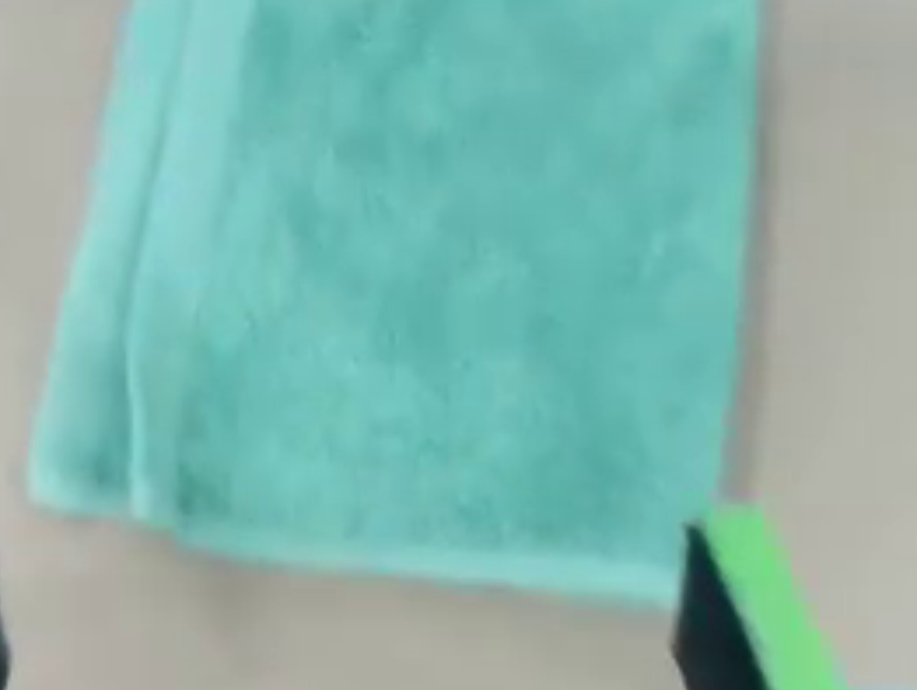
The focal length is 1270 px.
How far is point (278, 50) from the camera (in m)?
0.359
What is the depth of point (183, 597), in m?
0.312
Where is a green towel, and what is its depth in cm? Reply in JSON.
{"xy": [400, 306], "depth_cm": 33.4}
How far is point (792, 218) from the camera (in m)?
0.339
